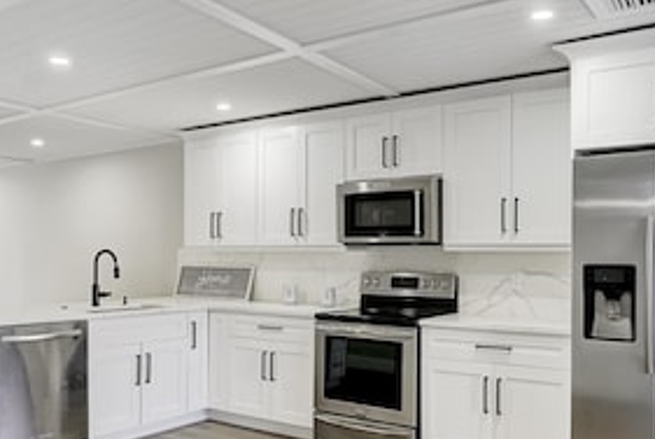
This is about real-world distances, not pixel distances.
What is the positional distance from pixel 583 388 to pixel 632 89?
1532 millimetres

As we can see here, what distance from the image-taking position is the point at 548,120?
3953 millimetres

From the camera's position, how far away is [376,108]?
4.67 meters

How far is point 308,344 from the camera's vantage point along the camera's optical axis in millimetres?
4544

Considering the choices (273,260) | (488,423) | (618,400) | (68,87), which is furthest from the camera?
(273,260)

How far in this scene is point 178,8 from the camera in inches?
121

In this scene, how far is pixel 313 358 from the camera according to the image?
14.8 ft

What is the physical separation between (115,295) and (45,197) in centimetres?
192

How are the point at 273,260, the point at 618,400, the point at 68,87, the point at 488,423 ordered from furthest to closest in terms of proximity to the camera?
the point at 273,260 → the point at 68,87 → the point at 488,423 → the point at 618,400

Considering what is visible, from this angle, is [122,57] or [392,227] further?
[392,227]

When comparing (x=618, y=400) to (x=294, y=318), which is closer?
(x=618, y=400)

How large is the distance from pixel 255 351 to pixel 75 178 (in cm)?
373

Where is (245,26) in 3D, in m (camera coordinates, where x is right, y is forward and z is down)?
(-0.40, 3.29, -0.94)

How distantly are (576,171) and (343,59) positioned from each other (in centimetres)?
145

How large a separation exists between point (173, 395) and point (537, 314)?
269 centimetres

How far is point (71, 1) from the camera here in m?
3.00

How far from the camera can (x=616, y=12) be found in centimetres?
301

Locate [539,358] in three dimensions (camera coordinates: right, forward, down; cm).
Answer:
(120, 357, 79)

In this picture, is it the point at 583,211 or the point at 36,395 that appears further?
the point at 36,395

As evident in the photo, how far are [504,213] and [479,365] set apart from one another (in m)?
0.97

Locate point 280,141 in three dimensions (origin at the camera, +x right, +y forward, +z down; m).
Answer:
(-0.36, 5.16, -0.60)

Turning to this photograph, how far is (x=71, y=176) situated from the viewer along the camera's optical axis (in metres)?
7.48

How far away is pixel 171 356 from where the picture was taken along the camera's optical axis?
482 centimetres
